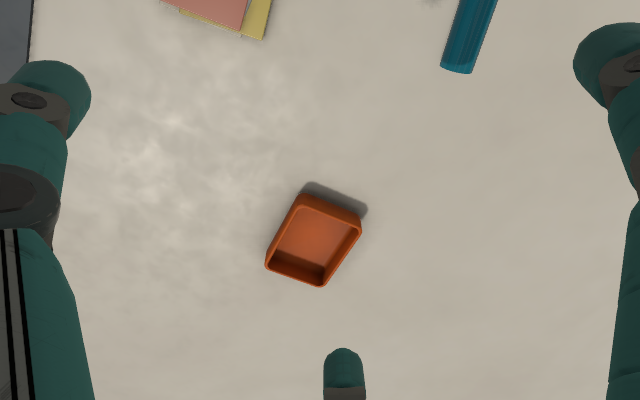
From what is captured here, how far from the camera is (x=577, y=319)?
700 millimetres

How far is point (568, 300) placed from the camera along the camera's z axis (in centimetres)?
67.4

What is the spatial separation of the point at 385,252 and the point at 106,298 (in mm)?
467

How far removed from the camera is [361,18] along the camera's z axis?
433 mm

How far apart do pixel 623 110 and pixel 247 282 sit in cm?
60.3

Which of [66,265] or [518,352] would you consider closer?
[66,265]

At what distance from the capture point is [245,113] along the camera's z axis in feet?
1.613

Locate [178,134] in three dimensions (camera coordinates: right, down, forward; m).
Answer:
(-0.179, -0.083, 0.507)

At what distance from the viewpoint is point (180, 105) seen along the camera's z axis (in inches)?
19.13

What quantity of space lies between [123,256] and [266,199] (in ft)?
0.823

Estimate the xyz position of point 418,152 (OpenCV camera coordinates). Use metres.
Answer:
(0.128, -0.062, 0.521)

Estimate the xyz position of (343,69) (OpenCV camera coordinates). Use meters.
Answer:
(0.027, -0.151, 0.463)

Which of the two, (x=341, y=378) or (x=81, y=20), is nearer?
(x=341, y=378)

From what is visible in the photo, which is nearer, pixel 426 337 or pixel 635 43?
pixel 635 43

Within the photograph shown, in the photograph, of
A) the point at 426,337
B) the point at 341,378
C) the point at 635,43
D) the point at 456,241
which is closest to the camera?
the point at 635,43

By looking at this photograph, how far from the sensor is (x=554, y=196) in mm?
559

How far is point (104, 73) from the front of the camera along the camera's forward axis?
1.524 feet

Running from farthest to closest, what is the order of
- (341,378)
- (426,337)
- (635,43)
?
(426,337) > (341,378) > (635,43)

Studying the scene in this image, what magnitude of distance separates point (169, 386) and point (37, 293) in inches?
33.82

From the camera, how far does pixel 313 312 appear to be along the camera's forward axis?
0.689 m

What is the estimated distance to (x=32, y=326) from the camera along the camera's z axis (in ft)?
0.214

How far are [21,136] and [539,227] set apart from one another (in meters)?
0.633

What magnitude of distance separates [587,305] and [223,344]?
0.639 metres
